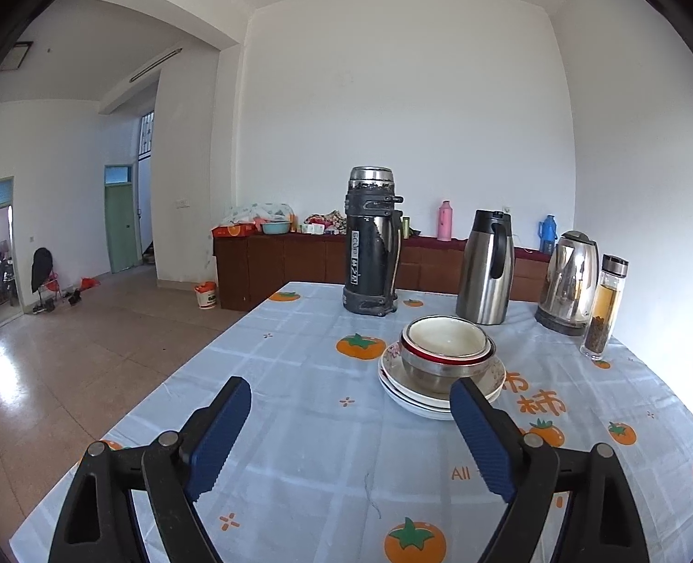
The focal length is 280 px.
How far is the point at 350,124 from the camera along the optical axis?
97.31 inches

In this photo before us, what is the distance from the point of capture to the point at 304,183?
107.70 inches

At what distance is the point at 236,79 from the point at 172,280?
2.775 m

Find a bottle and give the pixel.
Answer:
[607, 308]

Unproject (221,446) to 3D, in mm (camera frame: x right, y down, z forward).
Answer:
(-42, 54, 76)

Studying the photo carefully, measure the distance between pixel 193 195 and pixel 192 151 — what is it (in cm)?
57.3

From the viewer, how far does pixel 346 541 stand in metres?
0.160

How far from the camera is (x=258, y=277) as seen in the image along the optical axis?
8.643 feet

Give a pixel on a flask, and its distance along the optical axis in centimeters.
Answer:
(372, 243), 60.5 centimeters

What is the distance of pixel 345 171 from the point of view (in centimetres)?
260.8

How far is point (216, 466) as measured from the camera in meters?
0.069

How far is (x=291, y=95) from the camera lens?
250.7 cm

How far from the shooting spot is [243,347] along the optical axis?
19.03 inches

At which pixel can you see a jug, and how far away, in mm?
[487,269], 574 mm

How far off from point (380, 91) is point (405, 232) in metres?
1.451

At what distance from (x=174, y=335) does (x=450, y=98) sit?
3403mm

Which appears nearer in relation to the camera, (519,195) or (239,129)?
(519,195)

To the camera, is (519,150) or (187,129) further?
(187,129)

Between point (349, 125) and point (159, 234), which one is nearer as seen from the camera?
point (349, 125)

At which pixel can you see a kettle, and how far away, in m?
(570, 282), 0.534 m

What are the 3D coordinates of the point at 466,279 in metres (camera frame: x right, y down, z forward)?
(0.280, -0.008, 0.622)

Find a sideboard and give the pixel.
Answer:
(300,262)

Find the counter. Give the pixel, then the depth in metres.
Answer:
(300,446), 0.271 metres
